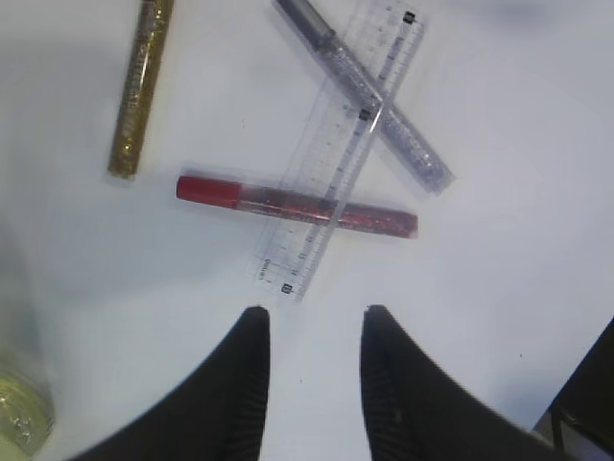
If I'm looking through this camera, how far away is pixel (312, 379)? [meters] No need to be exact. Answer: 0.28 m
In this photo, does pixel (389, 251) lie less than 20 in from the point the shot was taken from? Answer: yes
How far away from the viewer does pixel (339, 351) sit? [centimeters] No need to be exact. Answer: 27 cm
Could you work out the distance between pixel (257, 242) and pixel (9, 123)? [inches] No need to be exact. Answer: 6 in
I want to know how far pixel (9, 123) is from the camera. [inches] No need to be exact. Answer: 10 in
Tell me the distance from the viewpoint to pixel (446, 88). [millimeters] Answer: 248 mm
